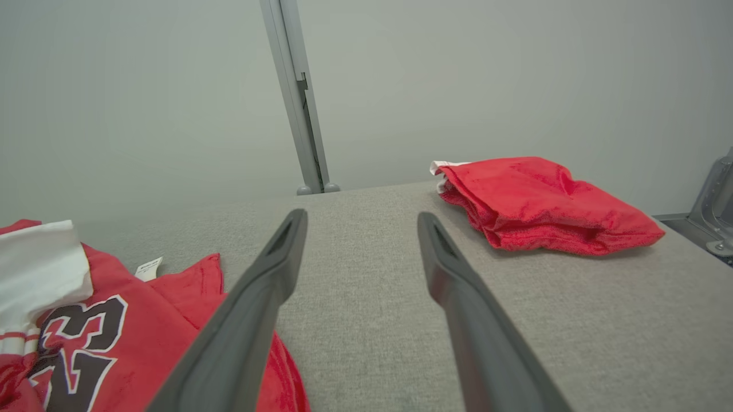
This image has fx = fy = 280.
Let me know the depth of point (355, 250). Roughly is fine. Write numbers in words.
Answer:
twenty-seven centimetres
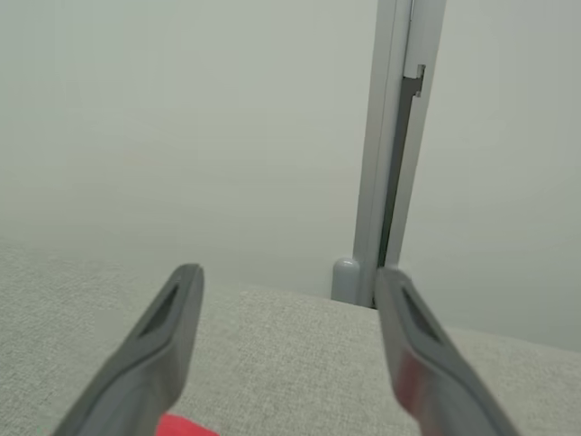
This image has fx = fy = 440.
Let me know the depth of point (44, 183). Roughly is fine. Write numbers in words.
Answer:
seventy-four centimetres
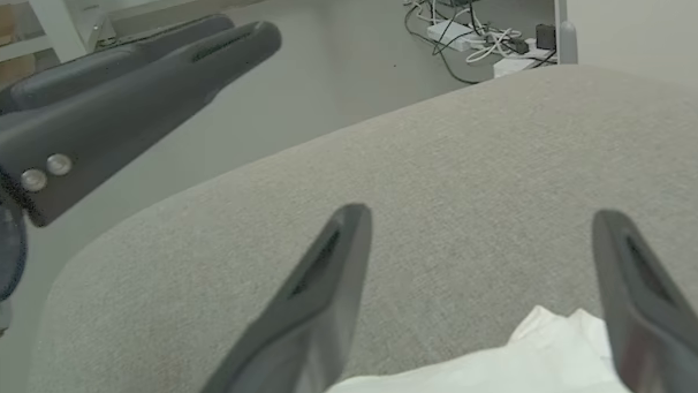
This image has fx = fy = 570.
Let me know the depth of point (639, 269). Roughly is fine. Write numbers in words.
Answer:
eight centimetres
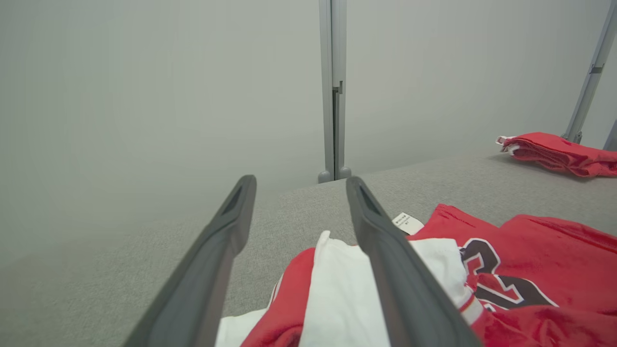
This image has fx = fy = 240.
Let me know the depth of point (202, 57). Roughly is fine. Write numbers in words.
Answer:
fifty-two centimetres
